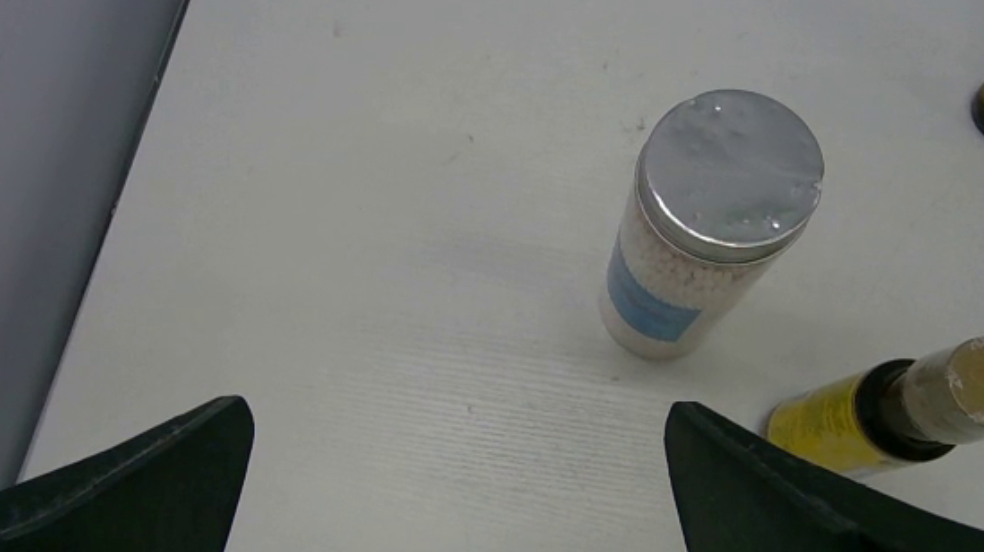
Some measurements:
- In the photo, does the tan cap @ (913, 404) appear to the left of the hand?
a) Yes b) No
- b)
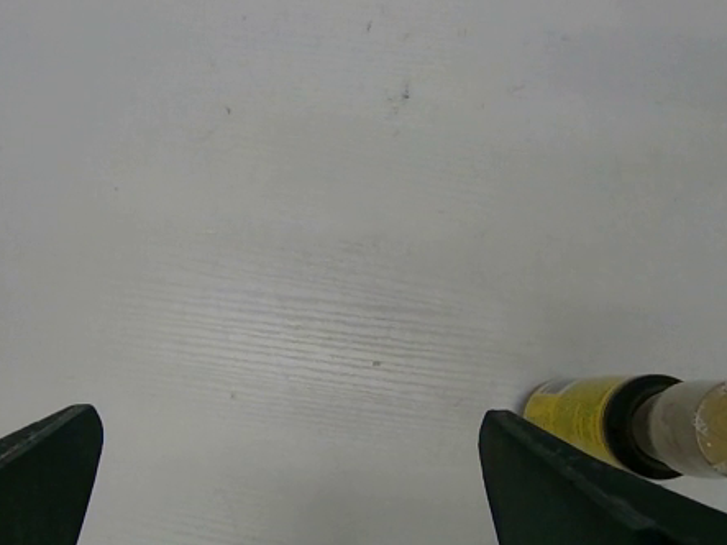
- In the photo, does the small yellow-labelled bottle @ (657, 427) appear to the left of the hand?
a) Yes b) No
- b)
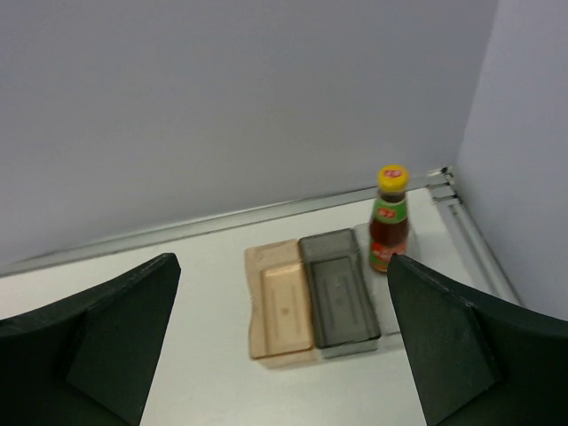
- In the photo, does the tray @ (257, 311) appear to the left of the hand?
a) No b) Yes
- b)
